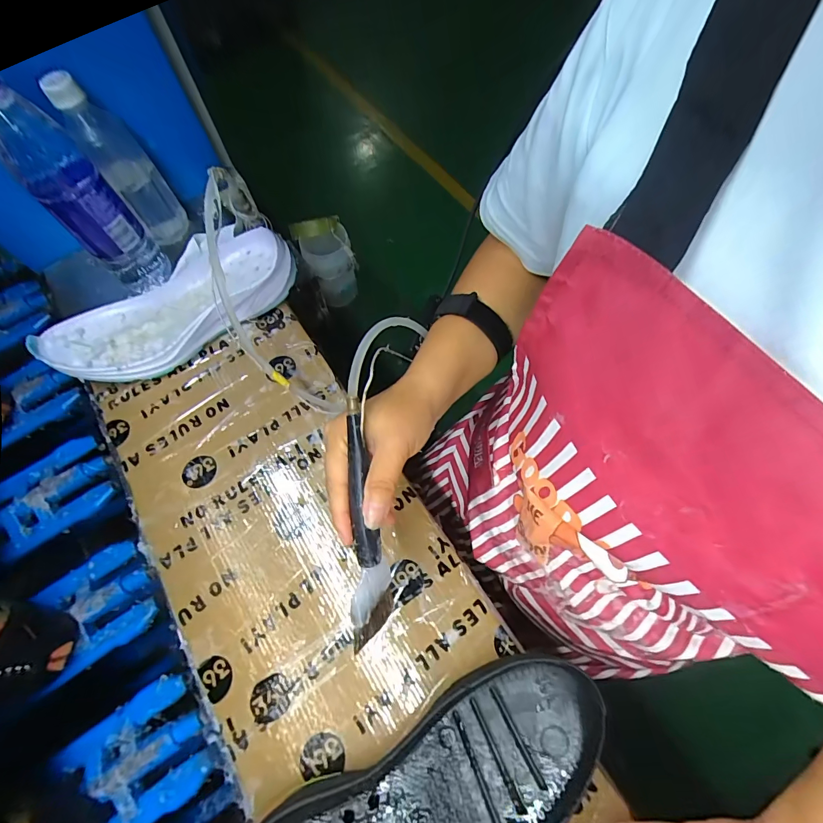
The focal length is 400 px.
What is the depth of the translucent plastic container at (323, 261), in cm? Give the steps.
Edges: (308, 220), (349, 304)
Real size across the view ~ 14.5 cm
Size in pixels = sqrt((349 - 308)**2 + (304 - 220)**2) = 93 px
Depth = focal length * real size / size in pixels = 400 * 14.5 / 93 = 62.4 cm
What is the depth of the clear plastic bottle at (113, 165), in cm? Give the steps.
Edges: (50, 71), (184, 240)
Real size across the view ~ 24.3 cm
Size in pixels = sqrt((184 - 50)**2 + (240 - 71)**2) = 216 px
Depth = focal length * real size / size in pixels = 400 * 24.3 / 216 = 45.0 cm
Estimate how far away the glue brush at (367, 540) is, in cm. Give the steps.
Edges: (356, 398), (362, 647)
Real size across the view ~ 16.4 cm
Size in pixels = sqrt((362 - 356)**2 + (647 - 398)**2) = 249 px
Depth = focal length * real size / size in pixels = 400 * 16.4 / 249 = 26.3 cm
